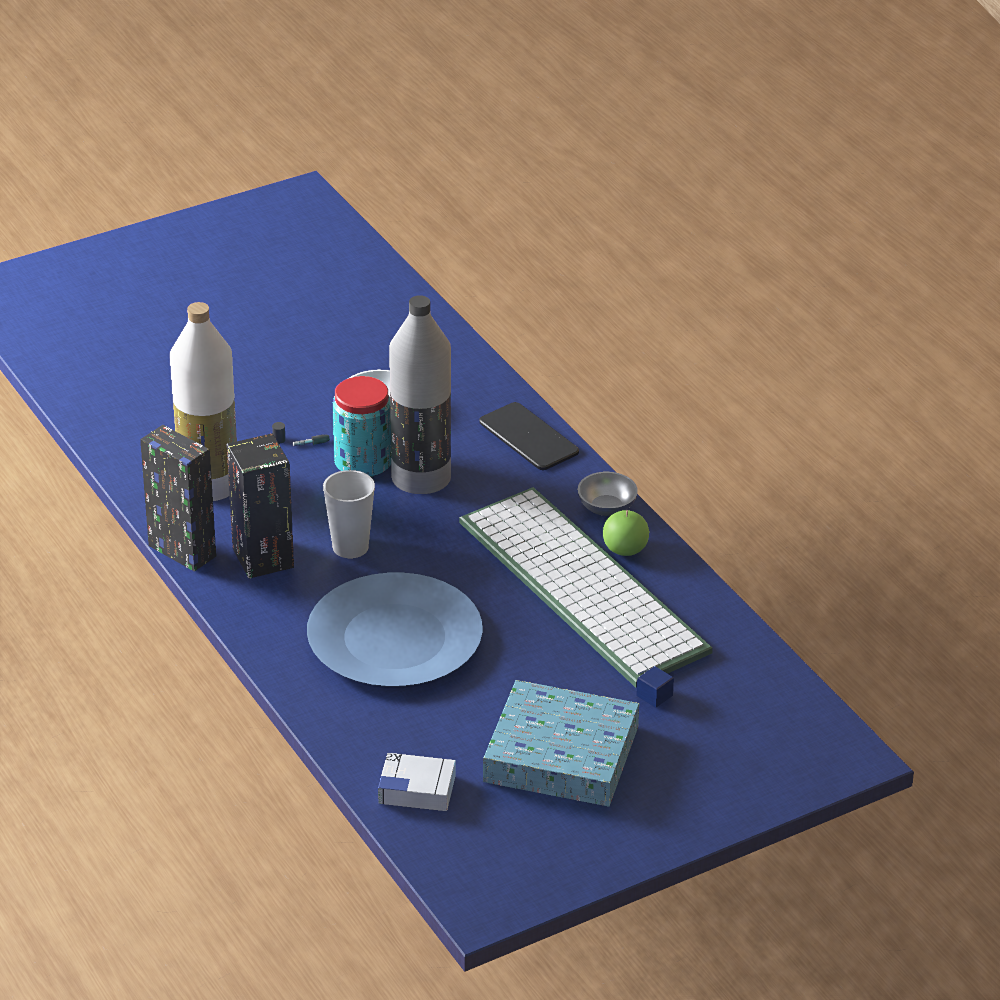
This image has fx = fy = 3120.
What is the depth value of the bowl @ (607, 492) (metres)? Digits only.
4.56
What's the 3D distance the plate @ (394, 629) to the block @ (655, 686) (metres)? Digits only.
0.39
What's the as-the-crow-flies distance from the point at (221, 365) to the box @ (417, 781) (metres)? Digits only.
0.73
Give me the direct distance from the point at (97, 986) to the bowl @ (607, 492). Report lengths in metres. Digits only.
1.15
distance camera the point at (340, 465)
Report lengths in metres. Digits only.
4.59
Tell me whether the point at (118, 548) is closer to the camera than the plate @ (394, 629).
No.
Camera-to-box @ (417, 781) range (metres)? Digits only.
4.04
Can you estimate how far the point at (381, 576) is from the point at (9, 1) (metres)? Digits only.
3.41
